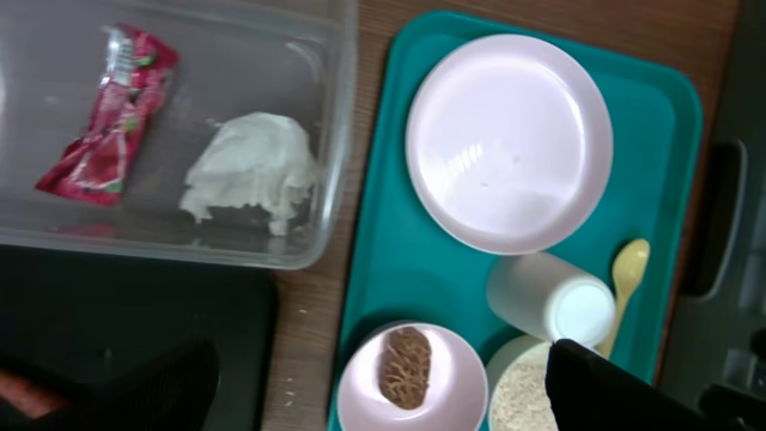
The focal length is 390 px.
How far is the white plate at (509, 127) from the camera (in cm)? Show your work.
Actual size ≈ 18.9 cm
Opposite edges: (509, 35), (509, 254)
Size in the image = 254 − 35 = 219 px
Distance from the camera = focal length × actual size ÷ size in the image = 390 × 18.9 ÷ 219 = 33.7 cm
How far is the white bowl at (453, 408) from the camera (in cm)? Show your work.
Actual size ≈ 11.6 cm
Opposite edges: (341, 377), (485, 377)
Size in the image = 485 − 341 = 144 px
Distance from the camera = focal length × actual size ÷ size in the image = 390 × 11.6 ÷ 144 = 31.4 cm
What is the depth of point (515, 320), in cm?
31.8
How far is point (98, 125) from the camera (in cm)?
28.6
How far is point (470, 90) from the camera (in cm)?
34.1
